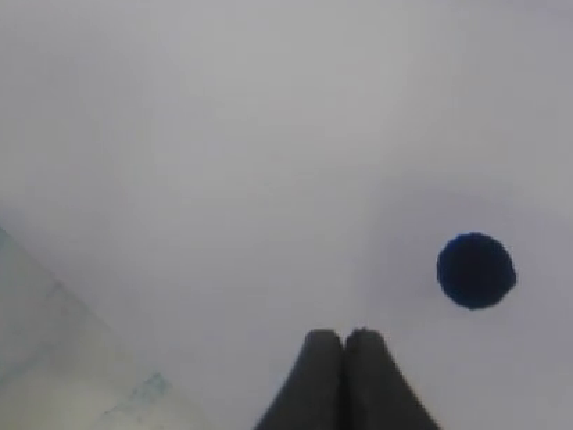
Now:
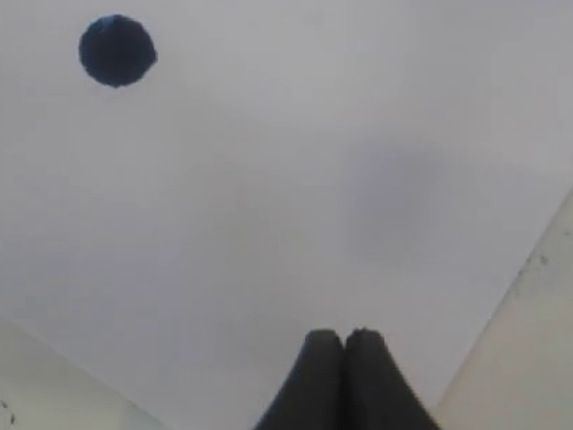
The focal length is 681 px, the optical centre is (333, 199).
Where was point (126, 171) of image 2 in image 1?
[474, 396]
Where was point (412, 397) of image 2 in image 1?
on the gripper
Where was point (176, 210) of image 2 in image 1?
out of view
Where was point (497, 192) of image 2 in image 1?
out of view
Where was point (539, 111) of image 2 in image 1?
out of view
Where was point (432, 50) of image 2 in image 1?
out of view
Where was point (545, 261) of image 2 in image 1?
out of view
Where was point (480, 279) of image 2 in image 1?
out of view
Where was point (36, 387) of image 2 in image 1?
out of view
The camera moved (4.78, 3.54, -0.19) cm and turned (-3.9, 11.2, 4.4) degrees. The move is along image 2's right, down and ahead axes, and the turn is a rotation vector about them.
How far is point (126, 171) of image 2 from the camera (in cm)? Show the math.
Match in image 1: (474, 396)
Lens distortion: small
Corrected for the turn = (474, 396) rotated by (3.9, -11.2, -4.4) degrees = (350, 337)
Disparity in x = 350 − 126 = 224 px
Pixels from centre = 350 − 333 = 17 px
Depth = (focal length × move right − pixels from centre × move ahead) / disparity = (681 × 4.78 − 17 × (-0.19)) / 224 = (3255.18 − (-3.23)) / 224 = 3258.41 / 224 = 14.5 cm
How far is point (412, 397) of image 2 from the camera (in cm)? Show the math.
Match in image 1: it moves with the camera, so can't triangulate
Estimated depth ≈ 9.3 cm
